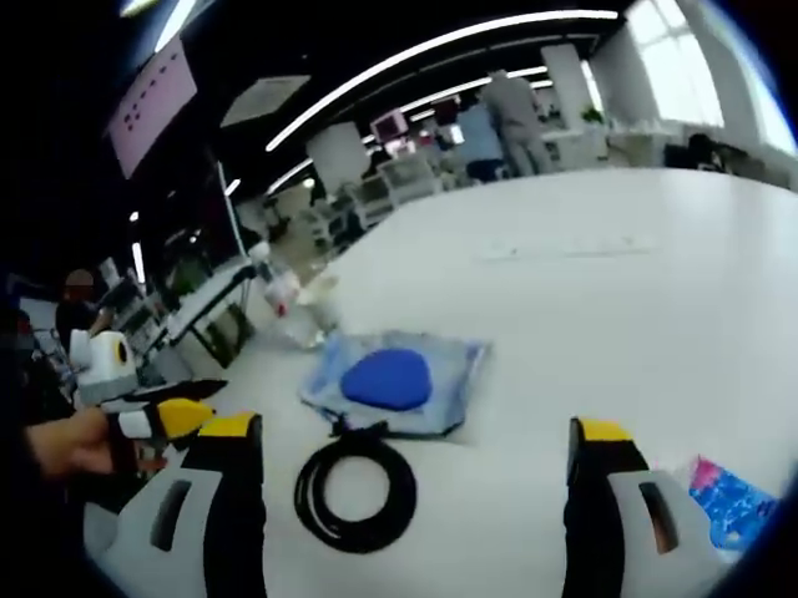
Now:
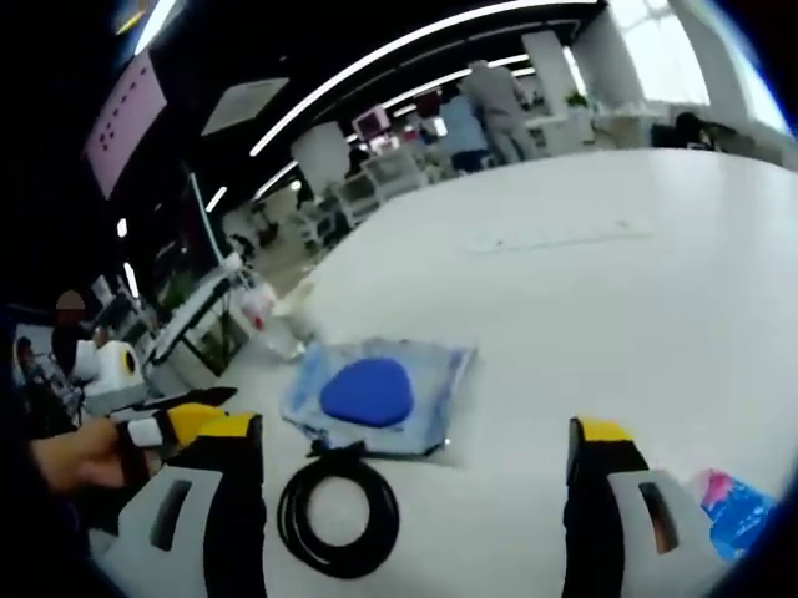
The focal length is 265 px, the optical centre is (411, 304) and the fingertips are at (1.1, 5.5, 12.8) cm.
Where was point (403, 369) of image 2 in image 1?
[423, 359]
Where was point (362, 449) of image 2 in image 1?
[384, 429]
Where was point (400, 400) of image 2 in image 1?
[420, 386]
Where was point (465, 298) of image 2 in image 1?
[480, 300]
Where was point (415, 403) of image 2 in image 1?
[434, 389]
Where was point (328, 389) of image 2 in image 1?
[348, 375]
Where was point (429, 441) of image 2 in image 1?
[448, 421]
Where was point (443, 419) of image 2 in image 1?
[462, 402]
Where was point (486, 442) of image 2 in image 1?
[499, 425]
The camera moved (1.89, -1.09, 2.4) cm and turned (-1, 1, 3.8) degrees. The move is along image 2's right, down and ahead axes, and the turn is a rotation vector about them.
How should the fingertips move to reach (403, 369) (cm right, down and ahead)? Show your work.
Match in image 1: (423, 359)
Lens distortion: small
Corrected for the turn = (423, 359) rotated by (1, -1, -3.8) degrees = (422, 353)
Shift in x = 422 - 403 = 19 px
Pixels from centre = 422 - 411 = 11 px
Depth = (focal length * move right - pixels from centre * move ahead) / shift = (265 * 1.89 - 11 * 2.4) / 19 = (500.85 - 26.4) / 19 = 474.45 / 19 = 25.0 cm
Right of the camera ~ -0.8 cm
Down from the camera ~ 6.3 cm
Offset = (right, down, depth) - fingertips = (-0.8, 6.3, 25.0) - (1.1, 5.5, 12.8) = (-1.9, 0.8, 12.2) cm
If I closed now, would that point be between the fingertips? no
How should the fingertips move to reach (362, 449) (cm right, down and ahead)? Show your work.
Match in image 1: (384, 429)
Lens distortion: too large to triangulate
Depth ~ 18.7 cm
Right of the camera ~ -4.0 cm
Down from the camera ~ 11.6 cm
Offset = (right, down, depth) - fingertips = (-4.0, 11.6, 18.7) - (1.1, 5.5, 12.8) = (-5.1, 6.1, 5.9) cm
If I closed now, would that point be between the fingertips? no
